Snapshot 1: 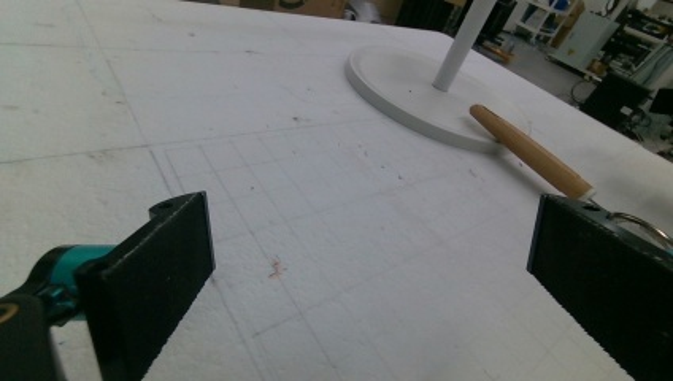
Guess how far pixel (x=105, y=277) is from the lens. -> 50 mm
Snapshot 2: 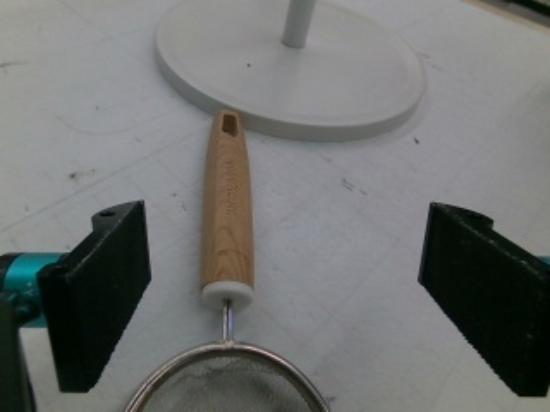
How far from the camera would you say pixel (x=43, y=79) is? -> 229 mm
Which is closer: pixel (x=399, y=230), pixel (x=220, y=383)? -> pixel (x=220, y=383)
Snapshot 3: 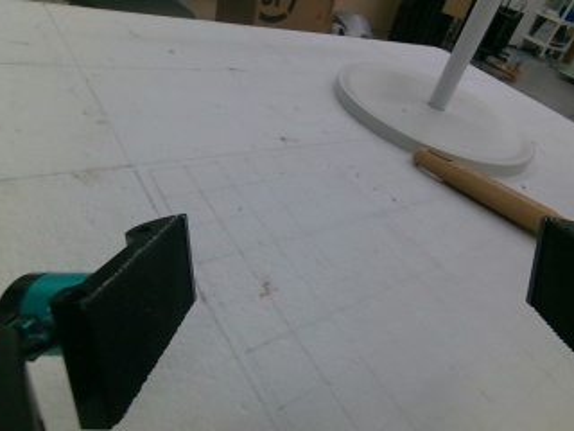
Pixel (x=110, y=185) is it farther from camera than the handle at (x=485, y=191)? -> no
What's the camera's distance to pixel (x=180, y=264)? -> 91 mm
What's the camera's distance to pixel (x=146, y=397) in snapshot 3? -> 123 mm
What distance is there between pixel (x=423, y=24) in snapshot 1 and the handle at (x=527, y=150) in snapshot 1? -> 2852 mm
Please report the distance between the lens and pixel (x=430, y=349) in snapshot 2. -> 155 mm
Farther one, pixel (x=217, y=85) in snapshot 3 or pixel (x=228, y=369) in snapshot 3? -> pixel (x=217, y=85) in snapshot 3
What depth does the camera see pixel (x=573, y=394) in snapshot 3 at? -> 158 mm
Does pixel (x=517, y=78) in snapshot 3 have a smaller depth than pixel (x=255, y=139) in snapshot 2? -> no
